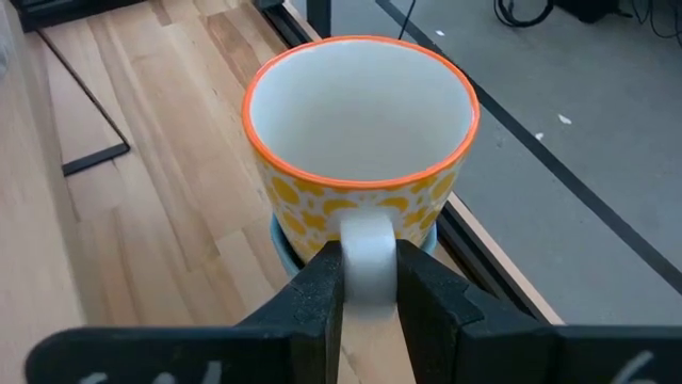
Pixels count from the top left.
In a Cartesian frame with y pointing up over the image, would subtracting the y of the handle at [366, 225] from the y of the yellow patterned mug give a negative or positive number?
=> Positive.
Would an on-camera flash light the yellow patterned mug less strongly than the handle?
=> Yes.
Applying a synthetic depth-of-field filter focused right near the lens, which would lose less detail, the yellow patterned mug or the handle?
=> The handle.
